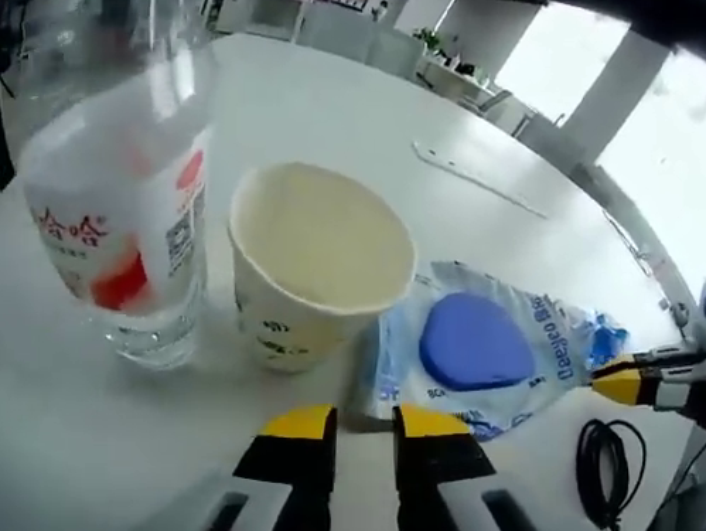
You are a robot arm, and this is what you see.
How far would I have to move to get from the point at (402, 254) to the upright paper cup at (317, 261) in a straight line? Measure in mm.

~47 millimeters.

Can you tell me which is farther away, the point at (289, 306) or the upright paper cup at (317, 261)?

The upright paper cup at (317, 261).

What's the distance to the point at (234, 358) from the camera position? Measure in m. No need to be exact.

~0.14 meters.

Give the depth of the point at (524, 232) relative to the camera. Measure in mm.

~388 millimeters.

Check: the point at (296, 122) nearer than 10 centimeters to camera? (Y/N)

N.

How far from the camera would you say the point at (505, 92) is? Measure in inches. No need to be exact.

~90 inches.

